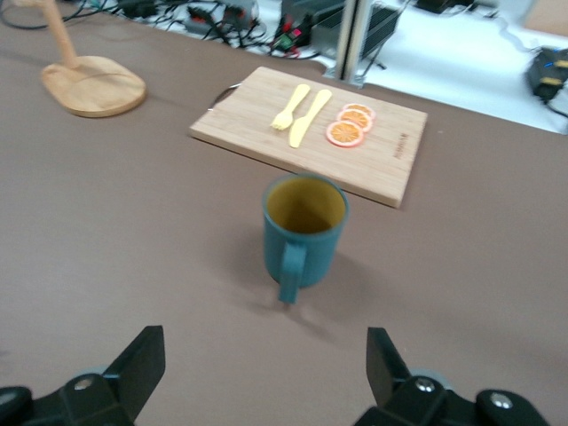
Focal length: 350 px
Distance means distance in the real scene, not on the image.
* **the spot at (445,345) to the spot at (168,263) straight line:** 30.6 cm.
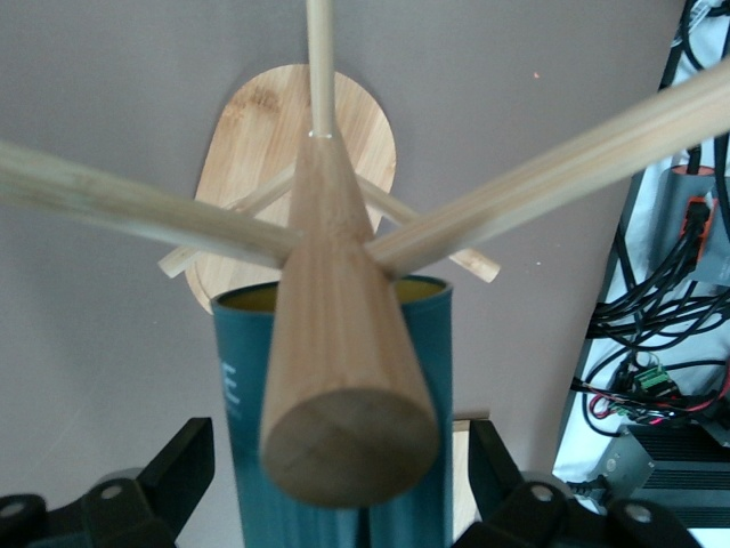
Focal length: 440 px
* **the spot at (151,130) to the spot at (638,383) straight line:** 52.0 cm.
